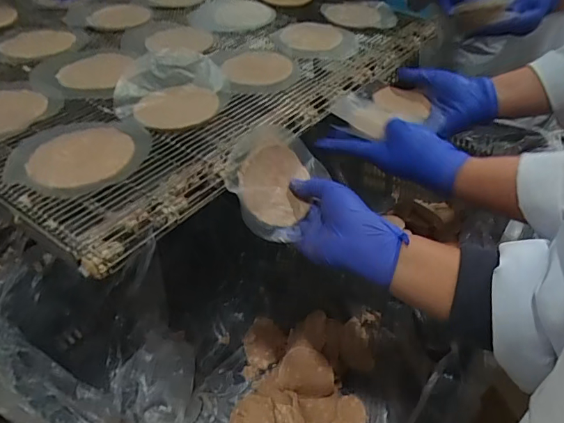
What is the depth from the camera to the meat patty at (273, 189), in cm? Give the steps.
Edge pixels: (274, 143), (273, 226)
Real size across the line of sight ≈ 8.3 cm
Apparent size = sqrt((274 - 273)^2 + (226 - 143)^2) = 83 px
Focal length ≈ 440 px
Depth = focal length * real size / apparent size = 440 * 8.3 / 83 = 44.0 cm
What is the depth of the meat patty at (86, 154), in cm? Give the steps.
Edge pixels: (26, 172), (135, 144)
Real size across the line of sight ≈ 10.3 cm
Apparent size = sqrt((135 - 26)^2 + (172 - 144)^2) = 113 px
Depth = focal length * real size / apparent size = 440 * 10.3 / 113 = 40.1 cm
